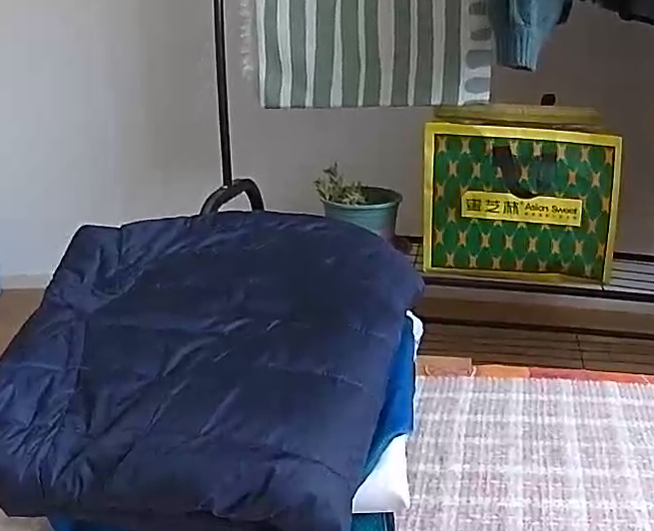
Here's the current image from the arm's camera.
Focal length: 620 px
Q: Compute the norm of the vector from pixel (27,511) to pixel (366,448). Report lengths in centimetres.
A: 21.9 centimetres
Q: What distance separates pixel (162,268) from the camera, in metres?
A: 0.500 metres
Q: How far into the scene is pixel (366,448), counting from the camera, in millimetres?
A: 331 millimetres
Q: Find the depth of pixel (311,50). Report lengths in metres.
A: 1.089 metres
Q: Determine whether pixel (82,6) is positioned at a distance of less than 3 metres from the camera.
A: Yep
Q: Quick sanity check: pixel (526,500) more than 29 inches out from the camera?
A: Nope
